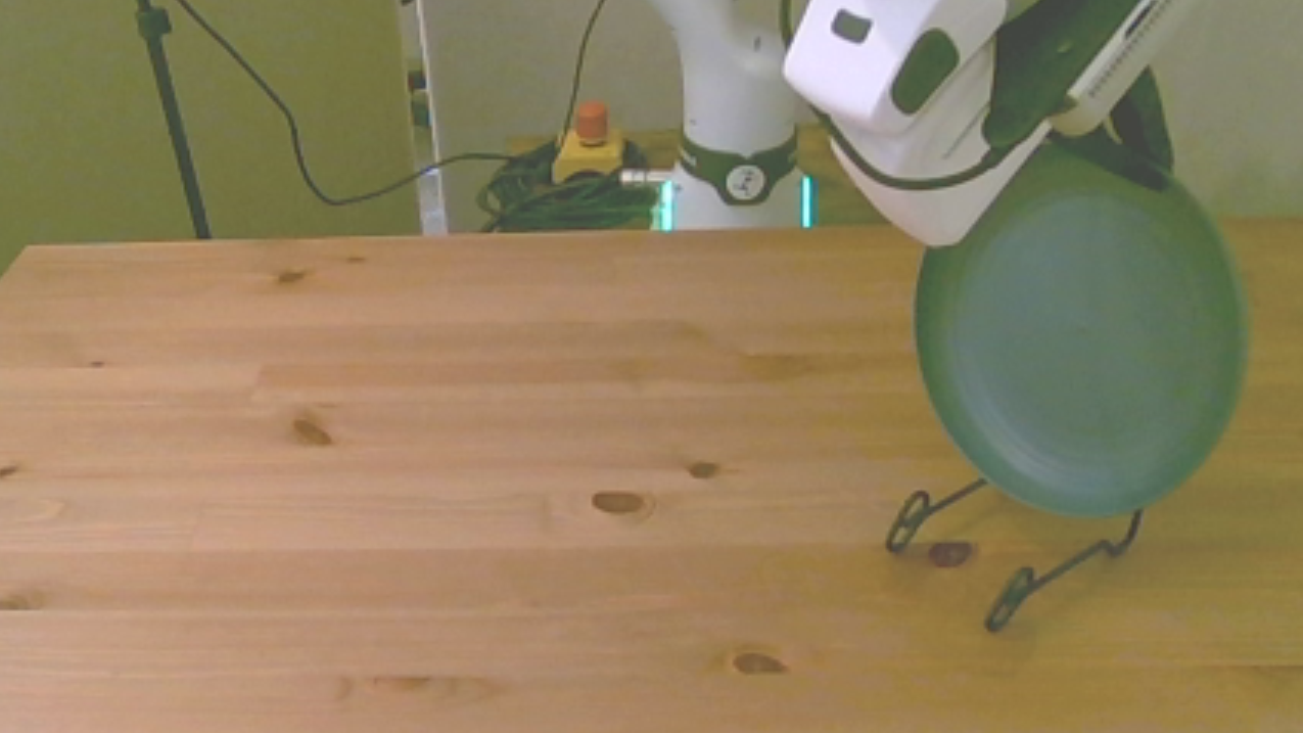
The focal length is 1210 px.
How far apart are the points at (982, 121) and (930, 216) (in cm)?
4.3
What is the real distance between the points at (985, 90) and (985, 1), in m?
0.06
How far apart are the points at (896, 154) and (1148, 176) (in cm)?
16.8
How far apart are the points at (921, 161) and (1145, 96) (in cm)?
12.9
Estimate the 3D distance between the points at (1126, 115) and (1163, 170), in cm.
4.6
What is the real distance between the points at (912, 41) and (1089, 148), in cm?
14.5
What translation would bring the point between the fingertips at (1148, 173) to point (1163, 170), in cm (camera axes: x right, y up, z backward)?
0.0, 0.0, 1.4
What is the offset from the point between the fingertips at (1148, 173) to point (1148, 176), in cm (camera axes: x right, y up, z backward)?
-0.8, -0.3, 1.7
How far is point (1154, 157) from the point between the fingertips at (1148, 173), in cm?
2.2
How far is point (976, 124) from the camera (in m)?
0.49
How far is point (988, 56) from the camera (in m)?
0.48
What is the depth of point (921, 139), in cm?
48.5
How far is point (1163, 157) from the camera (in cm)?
56.2
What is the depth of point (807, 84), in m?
0.48
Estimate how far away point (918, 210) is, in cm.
49.8
